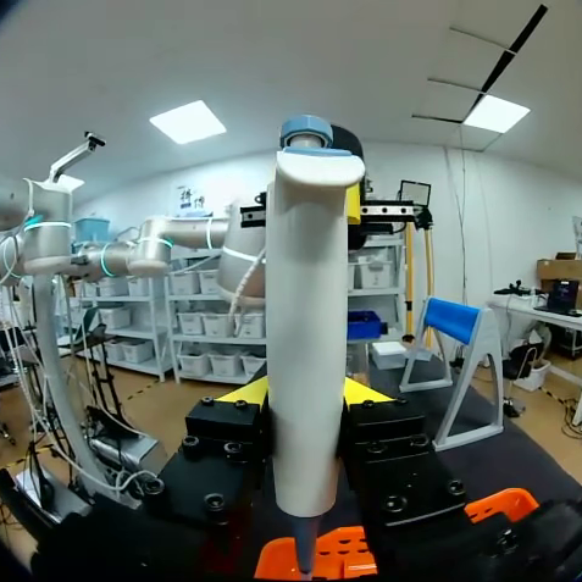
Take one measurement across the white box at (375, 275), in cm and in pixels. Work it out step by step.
True span ≈ 28.0 cm
Edge pixels: (359, 275), (391, 275)
Span in the image = 391 - 359 = 32 px
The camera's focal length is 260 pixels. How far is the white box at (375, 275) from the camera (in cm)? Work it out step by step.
Depth = focal length · true span / span in the image = 260 · 28.0 / 32 = 227.5 cm
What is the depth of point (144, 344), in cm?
270.1
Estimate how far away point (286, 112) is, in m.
2.040
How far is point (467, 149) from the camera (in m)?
2.475
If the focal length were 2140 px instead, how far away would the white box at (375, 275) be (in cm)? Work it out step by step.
Depth = focal length · true span / span in the image = 2140 · 28.0 / 32 = 1872.5 cm
